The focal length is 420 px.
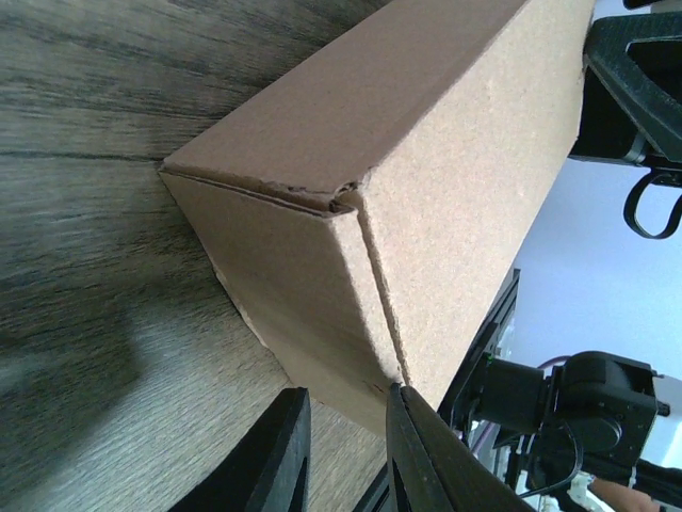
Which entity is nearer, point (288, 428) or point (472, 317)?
point (288, 428)

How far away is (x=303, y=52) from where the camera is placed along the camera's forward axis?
12.7 cm

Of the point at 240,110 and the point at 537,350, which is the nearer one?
the point at 240,110

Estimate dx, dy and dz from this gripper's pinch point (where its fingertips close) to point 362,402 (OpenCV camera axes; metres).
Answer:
(0.004, 0.003, 0.016)

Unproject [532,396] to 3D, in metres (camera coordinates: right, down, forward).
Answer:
(0.171, 0.125, 0.379)

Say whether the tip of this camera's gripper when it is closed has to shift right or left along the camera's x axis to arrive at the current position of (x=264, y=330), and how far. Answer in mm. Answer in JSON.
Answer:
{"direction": "left", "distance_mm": 24}

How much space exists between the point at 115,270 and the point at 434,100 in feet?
0.236

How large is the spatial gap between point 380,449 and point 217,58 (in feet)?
0.710

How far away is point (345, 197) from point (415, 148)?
0.063 ft

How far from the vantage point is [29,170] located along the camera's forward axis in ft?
0.227

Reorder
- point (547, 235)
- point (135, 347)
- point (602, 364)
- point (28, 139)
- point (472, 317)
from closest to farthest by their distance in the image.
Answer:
1. point (28, 139)
2. point (135, 347)
3. point (472, 317)
4. point (602, 364)
5. point (547, 235)

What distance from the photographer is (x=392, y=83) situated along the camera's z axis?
0.091m

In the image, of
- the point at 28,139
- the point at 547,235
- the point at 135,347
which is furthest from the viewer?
the point at 547,235

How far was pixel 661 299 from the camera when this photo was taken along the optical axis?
0.606 meters

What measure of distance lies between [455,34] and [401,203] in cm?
5.7

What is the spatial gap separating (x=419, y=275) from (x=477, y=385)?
0.350 m

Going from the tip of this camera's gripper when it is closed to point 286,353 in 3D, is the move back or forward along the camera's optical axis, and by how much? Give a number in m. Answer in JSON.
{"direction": "forward", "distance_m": 0.029}

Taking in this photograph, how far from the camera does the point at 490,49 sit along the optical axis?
3.69 inches

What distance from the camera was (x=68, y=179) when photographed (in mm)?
75

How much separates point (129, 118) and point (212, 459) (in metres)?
0.092

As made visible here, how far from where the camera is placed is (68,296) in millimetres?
78

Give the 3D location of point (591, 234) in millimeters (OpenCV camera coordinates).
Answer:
(373, -39, 626)

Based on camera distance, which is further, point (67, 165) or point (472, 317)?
point (472, 317)

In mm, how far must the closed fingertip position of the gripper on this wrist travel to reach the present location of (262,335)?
41

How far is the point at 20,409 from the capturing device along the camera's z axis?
7.3 cm

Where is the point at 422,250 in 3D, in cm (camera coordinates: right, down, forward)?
(1.6, -0.2, 8.7)

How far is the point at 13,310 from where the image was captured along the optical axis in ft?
0.230
